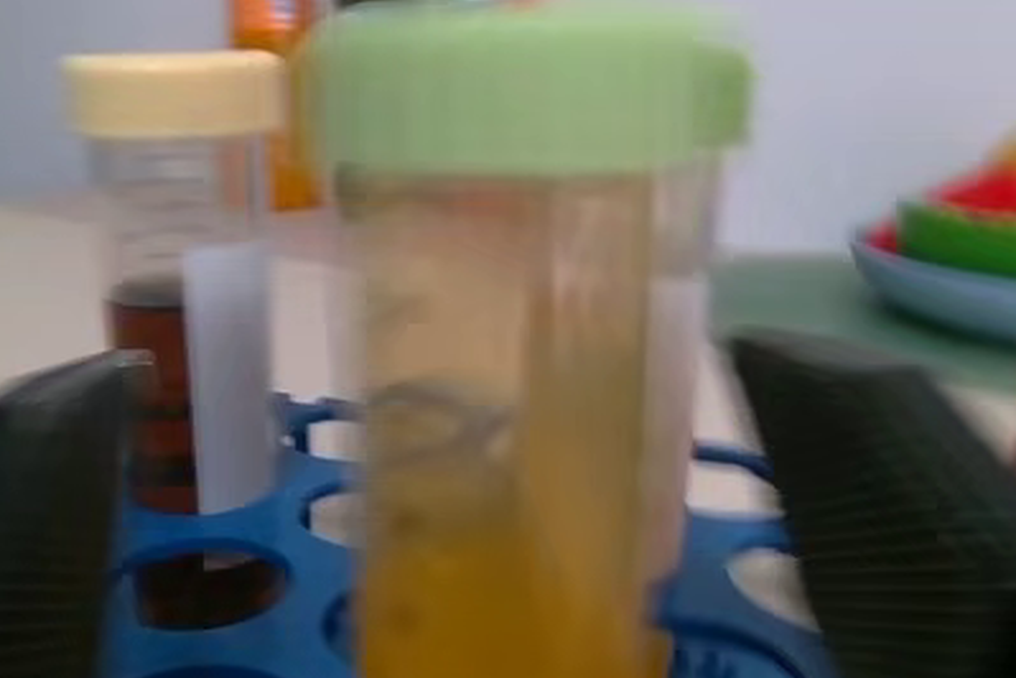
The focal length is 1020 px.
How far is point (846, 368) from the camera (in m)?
0.087
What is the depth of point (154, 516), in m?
0.173
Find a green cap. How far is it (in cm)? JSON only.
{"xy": [436, 85], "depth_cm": 7.4}
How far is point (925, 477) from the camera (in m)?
0.073
